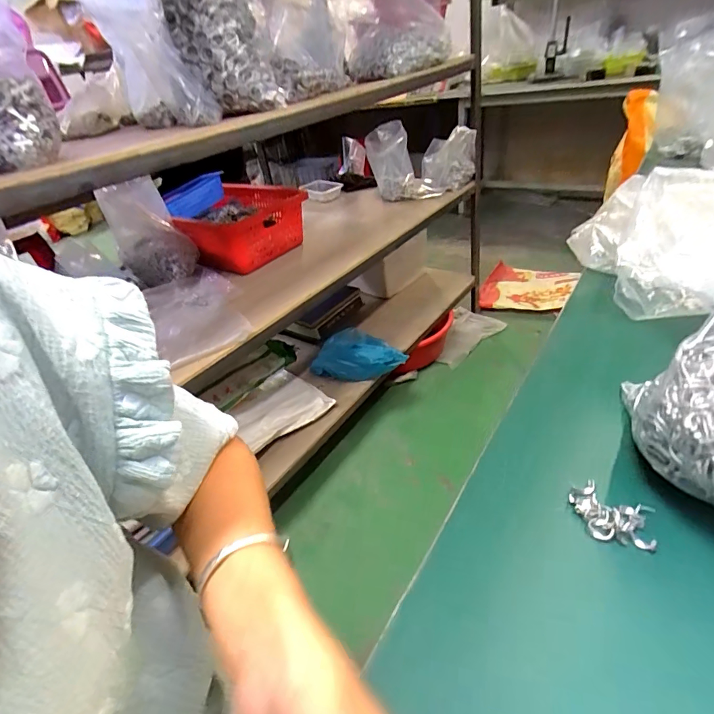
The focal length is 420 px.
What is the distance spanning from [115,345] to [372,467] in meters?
1.149

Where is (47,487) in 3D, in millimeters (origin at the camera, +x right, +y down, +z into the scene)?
(-134, 57, 181)

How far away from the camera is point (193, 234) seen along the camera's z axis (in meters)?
1.132

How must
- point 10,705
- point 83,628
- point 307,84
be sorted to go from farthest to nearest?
point 307,84 > point 83,628 > point 10,705

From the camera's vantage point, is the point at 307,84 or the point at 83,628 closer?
the point at 83,628

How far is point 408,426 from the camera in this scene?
54.98 inches

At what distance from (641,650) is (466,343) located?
1441 mm

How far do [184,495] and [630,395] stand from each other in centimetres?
39.3

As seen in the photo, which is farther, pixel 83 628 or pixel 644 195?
pixel 644 195

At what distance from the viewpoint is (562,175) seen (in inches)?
92.79

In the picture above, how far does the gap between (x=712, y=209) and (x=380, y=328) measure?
43.63 inches

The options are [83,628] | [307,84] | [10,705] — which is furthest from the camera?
[307,84]

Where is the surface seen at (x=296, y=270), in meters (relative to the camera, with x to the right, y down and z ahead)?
(-0.163, -0.235, 1.130)

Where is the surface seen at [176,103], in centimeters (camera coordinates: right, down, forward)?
(-35.4, -49.5, 81.8)

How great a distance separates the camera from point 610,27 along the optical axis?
4.879 feet

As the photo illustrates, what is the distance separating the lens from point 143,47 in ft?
2.373

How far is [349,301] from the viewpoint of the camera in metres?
1.550

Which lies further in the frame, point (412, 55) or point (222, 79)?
point (412, 55)

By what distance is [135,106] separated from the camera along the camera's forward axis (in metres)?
0.929

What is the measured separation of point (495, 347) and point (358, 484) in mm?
751

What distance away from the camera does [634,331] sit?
1.566 feet

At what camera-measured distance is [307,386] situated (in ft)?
4.266

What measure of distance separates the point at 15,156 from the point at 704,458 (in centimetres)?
86.8
